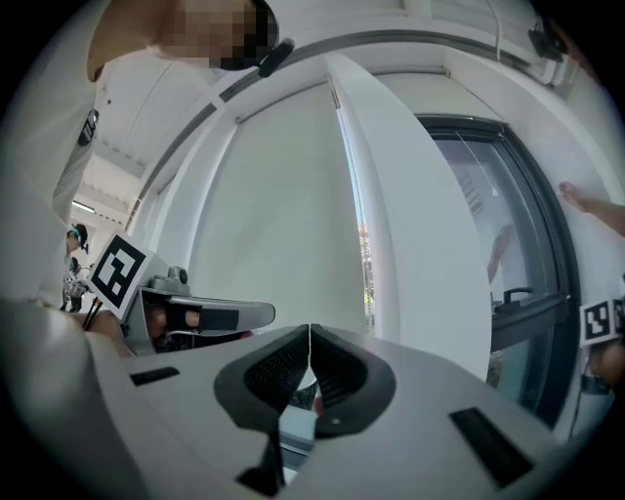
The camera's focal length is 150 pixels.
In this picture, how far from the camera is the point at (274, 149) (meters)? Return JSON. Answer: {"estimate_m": 0.568}
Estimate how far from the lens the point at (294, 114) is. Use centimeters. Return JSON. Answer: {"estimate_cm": 61.6}
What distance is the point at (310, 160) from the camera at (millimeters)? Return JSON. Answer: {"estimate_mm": 472}
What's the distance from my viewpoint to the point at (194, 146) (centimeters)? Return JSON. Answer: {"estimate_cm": 68.7}
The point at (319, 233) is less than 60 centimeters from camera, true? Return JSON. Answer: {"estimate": true}
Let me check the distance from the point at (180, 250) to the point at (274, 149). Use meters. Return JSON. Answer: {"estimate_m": 0.629}
